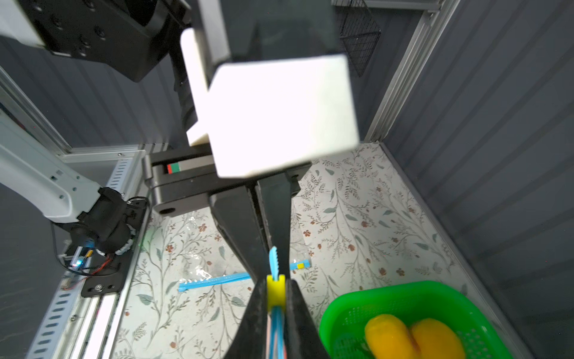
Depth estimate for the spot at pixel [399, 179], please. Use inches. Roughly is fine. 24
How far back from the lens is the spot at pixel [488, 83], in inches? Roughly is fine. 16
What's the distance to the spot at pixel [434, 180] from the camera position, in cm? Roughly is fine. 55
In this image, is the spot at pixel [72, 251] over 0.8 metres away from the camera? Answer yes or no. No
